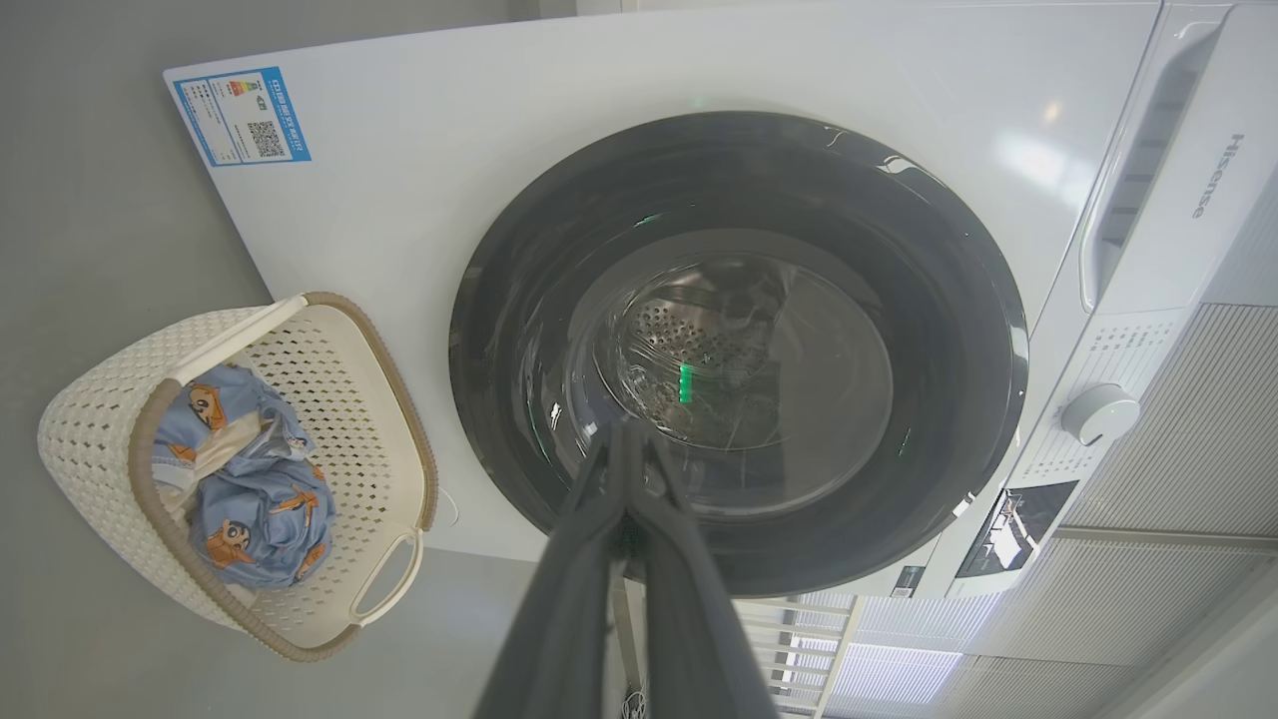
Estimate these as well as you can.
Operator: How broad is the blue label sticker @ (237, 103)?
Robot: Probably around 63 mm.
